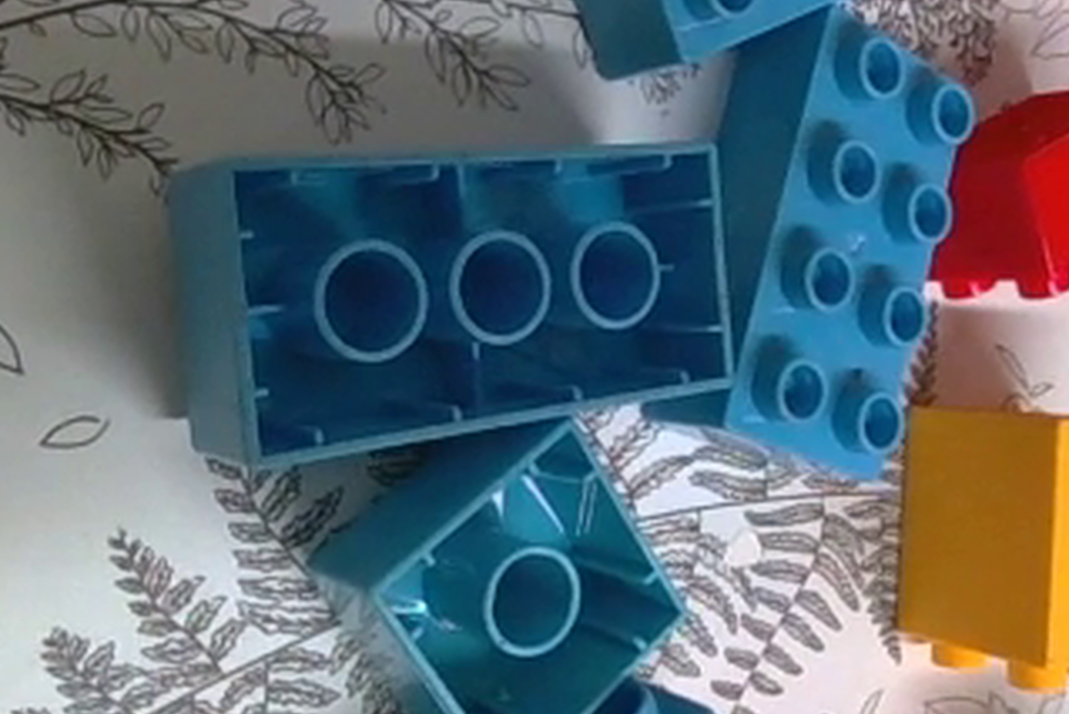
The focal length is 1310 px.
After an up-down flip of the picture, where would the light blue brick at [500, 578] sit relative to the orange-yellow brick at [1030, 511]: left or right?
Left.
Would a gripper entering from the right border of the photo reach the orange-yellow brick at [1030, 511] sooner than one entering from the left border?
Yes.
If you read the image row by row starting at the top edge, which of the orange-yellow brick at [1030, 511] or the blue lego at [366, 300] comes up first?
The blue lego.
